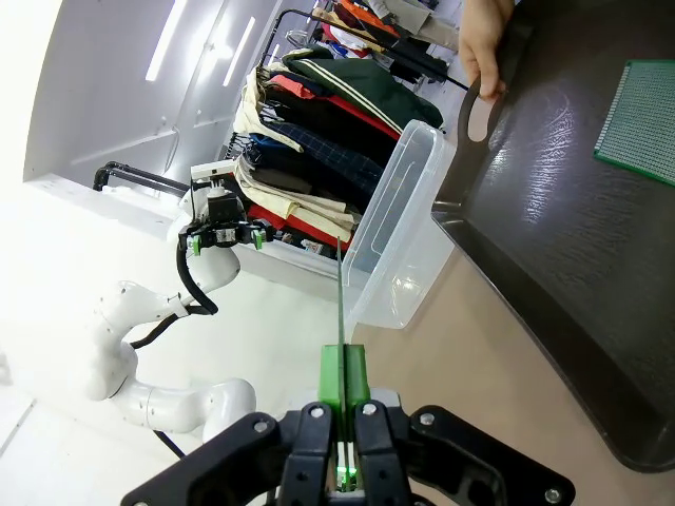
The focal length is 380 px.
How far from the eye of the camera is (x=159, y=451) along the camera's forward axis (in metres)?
2.443

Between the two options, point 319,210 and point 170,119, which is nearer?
point 319,210

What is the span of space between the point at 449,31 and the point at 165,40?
7.505 ft

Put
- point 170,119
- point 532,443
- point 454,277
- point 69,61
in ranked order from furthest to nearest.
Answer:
1. point 170,119
2. point 69,61
3. point 454,277
4. point 532,443

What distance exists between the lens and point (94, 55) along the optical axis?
172.7cm

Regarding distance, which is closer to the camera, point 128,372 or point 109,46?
point 128,372

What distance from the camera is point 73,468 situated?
205.8 cm

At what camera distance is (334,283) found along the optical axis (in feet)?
6.806

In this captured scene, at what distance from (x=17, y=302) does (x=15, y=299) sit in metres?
0.022

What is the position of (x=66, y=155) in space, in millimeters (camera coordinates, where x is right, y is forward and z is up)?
(-1739, 1928, 683)

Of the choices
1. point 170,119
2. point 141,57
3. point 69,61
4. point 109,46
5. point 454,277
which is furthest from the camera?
point 170,119

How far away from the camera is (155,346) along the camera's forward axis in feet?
6.506

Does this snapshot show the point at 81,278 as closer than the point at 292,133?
No

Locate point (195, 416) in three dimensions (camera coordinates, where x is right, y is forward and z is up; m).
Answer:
(-0.330, 0.787, -0.358)

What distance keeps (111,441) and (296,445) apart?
3.231 m

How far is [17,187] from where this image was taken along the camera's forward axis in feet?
5.138

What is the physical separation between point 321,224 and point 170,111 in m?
2.583

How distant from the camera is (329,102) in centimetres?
155.5

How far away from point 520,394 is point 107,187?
229.2 cm

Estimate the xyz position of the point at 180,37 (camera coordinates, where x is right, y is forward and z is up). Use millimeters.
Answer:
(-1420, 2801, 2024)

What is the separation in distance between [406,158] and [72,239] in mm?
1900

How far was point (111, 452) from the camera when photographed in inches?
92.01

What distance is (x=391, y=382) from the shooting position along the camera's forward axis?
585 mm
